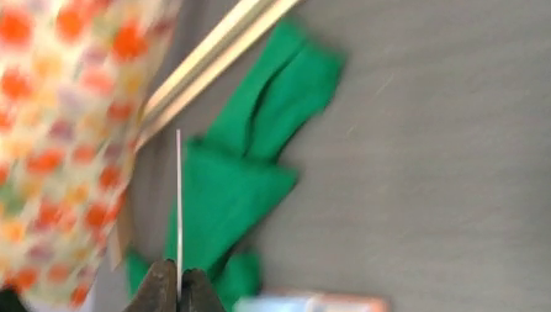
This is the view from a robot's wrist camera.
Q: distance from camera to the surface at <449, 195>?
A: 34 centimeters
Q: distance from camera to the surface at <406, 28>?
A: 38 centimeters
Q: distance from camera to the surface at <174, 11>?
A: 55 centimeters
Q: distance from camera to the surface at <173, 213>?
A: 58 centimeters
Q: distance from camera to the surface at <503, 16>?
A: 33 centimeters
Q: distance from camera to the surface at <117, 165>?
A: 57 centimeters
Q: Checking: how far is the surface at <544, 99> from my camera right now?
A: 31 centimeters
Q: Distance from the surface at <449, 195> to the surface at <503, 16>?
A: 10 centimeters
